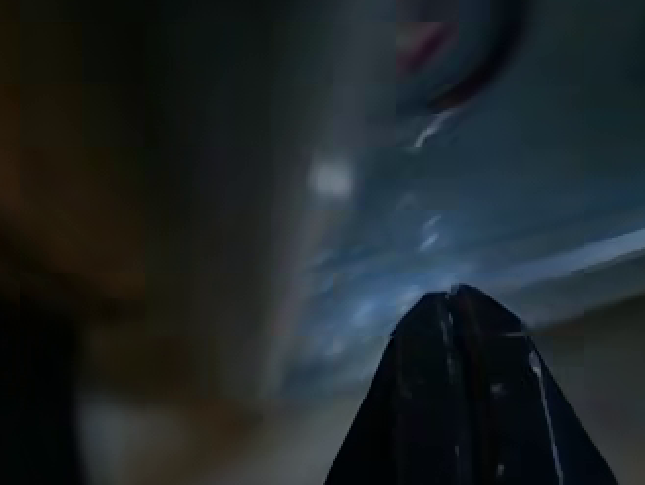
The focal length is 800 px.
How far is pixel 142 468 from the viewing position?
0.85 meters

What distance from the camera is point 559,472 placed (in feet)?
0.23

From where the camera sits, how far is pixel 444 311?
9.5 centimetres

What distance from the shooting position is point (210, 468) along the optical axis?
0.85m

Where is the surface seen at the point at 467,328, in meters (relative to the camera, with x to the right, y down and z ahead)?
(0.016, 0.010, 0.089)

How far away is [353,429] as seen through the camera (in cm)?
8.3

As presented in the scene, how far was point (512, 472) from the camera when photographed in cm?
7.1

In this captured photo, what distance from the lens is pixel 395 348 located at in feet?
0.29

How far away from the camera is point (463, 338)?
0.09 meters

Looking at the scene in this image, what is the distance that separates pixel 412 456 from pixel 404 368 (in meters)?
0.01

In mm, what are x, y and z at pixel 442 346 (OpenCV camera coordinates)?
(13, 12, 88)

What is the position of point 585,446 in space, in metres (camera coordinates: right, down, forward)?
(0.025, 0.020, 0.075)

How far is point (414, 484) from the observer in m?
0.07
